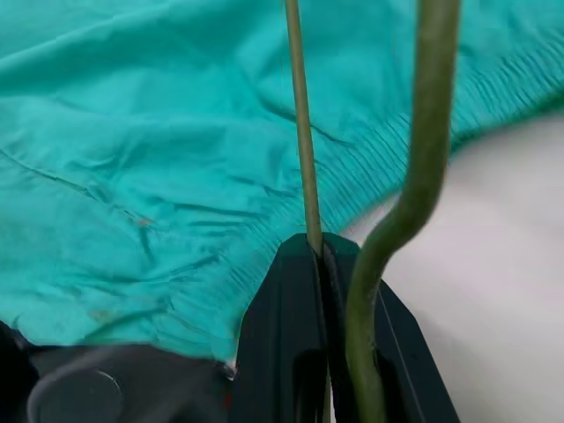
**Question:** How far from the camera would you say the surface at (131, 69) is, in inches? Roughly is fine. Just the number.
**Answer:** 7

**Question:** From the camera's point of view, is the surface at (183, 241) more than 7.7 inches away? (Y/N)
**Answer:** N

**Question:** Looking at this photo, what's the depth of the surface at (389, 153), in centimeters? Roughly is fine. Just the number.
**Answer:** 13

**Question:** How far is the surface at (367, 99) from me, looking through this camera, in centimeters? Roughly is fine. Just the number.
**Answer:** 14

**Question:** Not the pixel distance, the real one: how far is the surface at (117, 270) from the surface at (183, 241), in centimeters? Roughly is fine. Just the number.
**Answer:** 3

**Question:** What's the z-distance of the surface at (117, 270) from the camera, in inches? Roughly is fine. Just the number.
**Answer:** 6

